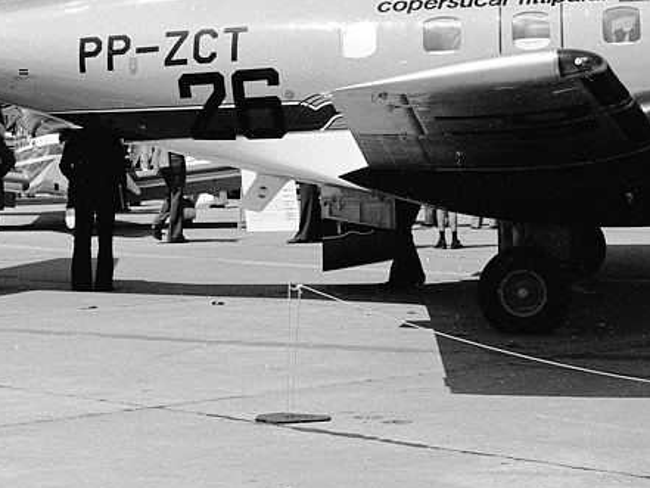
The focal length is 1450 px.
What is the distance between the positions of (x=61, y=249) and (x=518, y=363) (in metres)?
12.8

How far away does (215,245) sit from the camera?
2254cm

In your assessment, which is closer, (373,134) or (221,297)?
(373,134)

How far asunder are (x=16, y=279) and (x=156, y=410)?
354 inches

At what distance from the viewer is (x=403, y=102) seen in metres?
10.5

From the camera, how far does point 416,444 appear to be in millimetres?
7788

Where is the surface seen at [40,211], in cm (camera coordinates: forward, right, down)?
(3225, -616, -73)

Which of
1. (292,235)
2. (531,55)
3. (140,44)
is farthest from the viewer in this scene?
(292,235)

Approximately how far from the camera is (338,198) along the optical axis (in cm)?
1366

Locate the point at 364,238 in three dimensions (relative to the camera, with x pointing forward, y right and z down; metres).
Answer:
(16.14, 0.44, -0.07)

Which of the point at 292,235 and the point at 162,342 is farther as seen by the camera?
the point at 292,235

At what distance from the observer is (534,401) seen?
8.96 metres

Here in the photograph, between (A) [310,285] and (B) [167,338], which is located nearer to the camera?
(B) [167,338]

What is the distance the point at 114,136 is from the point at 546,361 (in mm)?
6388

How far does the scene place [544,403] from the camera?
8904 mm

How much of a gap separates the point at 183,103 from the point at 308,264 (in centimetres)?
487

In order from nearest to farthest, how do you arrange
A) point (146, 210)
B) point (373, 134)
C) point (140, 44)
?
point (373, 134) < point (140, 44) < point (146, 210)

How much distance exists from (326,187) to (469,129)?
2.96 m

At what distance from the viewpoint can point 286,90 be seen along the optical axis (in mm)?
14019

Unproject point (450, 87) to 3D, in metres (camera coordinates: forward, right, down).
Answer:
(10.03, 0.87, -1.09)

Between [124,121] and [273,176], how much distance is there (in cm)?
180

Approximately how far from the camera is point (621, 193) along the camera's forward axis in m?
11.8

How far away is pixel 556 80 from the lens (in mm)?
9705
